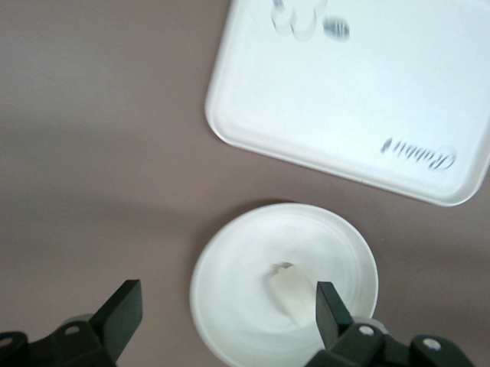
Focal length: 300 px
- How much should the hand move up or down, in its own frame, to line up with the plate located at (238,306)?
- down 8.4 centimeters
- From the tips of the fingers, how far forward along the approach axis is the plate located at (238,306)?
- ~15.5 centimeters
